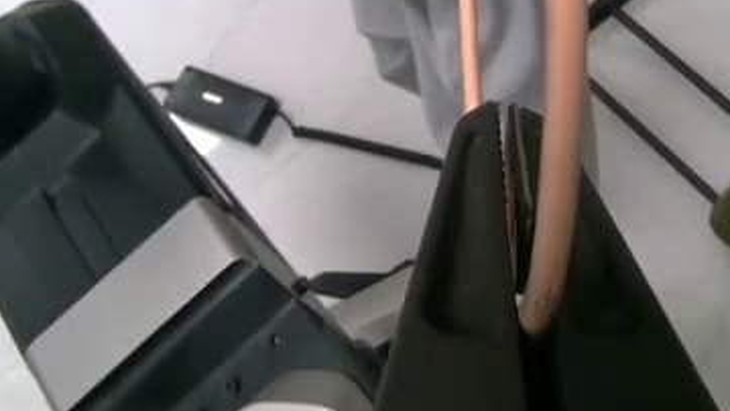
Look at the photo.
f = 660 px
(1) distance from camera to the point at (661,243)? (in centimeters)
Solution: approx. 103.9 cm
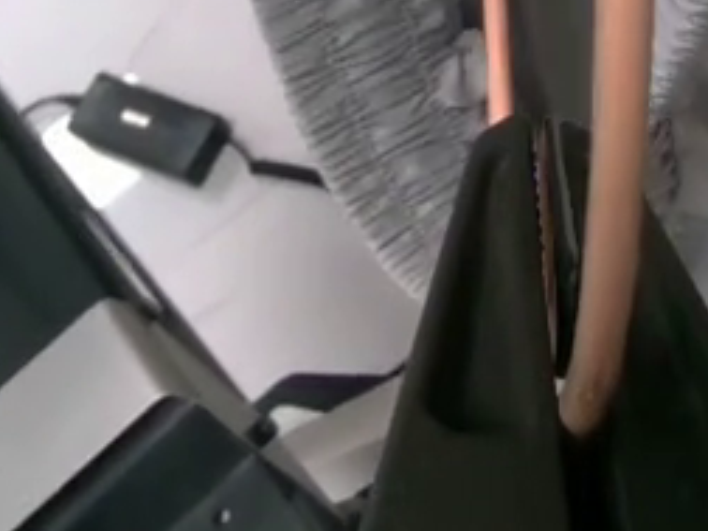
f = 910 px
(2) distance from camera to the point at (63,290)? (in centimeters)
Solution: approx. 38.7 cm
